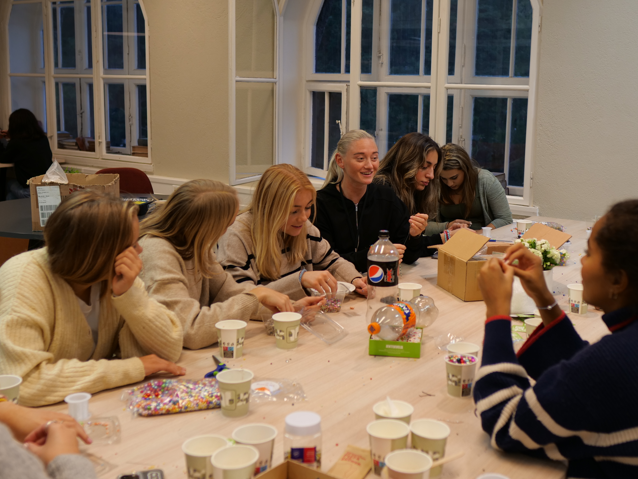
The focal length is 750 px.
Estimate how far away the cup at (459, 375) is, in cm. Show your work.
Endpoints: (461, 354), (461, 396)
Real span: about 10.0 cm
Span in pixels = 396 - 354 = 42 px
Depth = focal length * real span / span in pixels = 750 * 10.0 / 42 = 178.6 cm
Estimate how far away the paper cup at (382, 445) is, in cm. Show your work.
Endpoints: (379, 419), (379, 475)
Real span: about 10.4 cm
Span in pixels = 475 - 419 = 56 px
Depth = focal length * real span / span in pixels = 750 * 10.4 / 56 = 139.3 cm
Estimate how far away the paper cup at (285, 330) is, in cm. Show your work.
Endpoints: (287, 311), (287, 349)
Real span: about 10.3 cm
Span in pixels = 349 - 311 = 38 px
Depth = focal length * real span / span in pixels = 750 * 10.3 / 38 = 203.3 cm
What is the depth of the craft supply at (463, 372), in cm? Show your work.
Endpoints: (461, 354), (461, 396)
Real span: about 10.1 cm
Span in pixels = 396 - 354 = 42 px
Depth = focal length * real span / span in pixels = 750 * 10.1 / 42 = 180.4 cm
